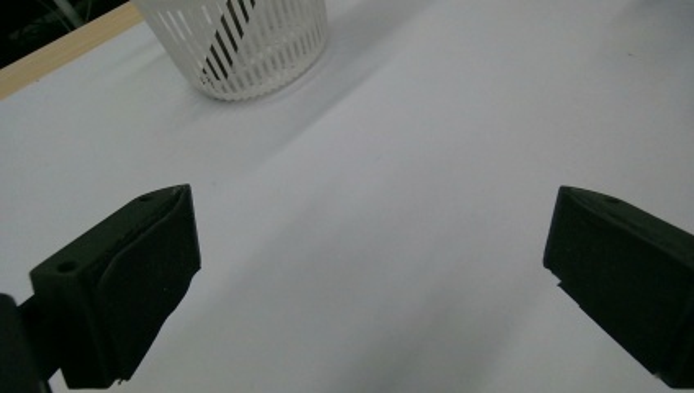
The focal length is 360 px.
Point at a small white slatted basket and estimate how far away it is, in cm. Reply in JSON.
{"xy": [241, 45], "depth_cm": 23.3}
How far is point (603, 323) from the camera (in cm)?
7.6
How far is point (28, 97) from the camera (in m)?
0.31
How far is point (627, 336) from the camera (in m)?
0.07
